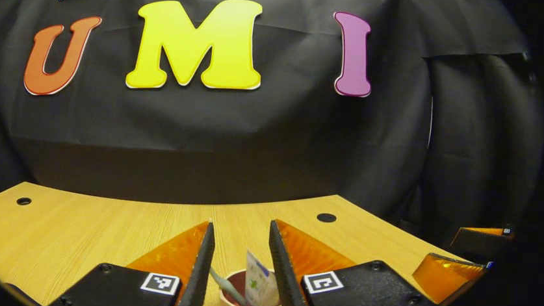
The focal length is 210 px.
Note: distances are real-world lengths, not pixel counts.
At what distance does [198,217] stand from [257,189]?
0.174m

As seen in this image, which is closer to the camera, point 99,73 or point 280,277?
point 280,277

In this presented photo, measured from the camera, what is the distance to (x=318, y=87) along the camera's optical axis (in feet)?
1.713

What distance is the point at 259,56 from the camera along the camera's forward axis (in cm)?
46.9

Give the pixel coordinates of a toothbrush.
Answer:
(229,287)

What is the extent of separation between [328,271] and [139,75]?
53.3 centimetres

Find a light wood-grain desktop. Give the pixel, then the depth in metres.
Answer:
[91,230], 0.258 metres

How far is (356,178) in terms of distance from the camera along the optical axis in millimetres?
632

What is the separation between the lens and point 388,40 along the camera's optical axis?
527 millimetres

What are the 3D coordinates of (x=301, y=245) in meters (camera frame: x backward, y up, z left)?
(-0.109, -0.060, -0.018)

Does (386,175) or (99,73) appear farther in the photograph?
(386,175)

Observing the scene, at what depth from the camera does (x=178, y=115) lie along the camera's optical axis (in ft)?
1.436

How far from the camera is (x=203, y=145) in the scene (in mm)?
466

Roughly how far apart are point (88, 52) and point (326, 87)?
66.5 cm

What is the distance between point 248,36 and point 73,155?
58.4cm

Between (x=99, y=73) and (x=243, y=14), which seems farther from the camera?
(x=243, y=14)

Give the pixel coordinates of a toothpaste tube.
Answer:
(259, 282)

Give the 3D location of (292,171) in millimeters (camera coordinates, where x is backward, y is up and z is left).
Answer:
(-556, -56, -57)

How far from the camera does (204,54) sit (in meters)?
0.428

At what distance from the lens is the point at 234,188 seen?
51.1 centimetres
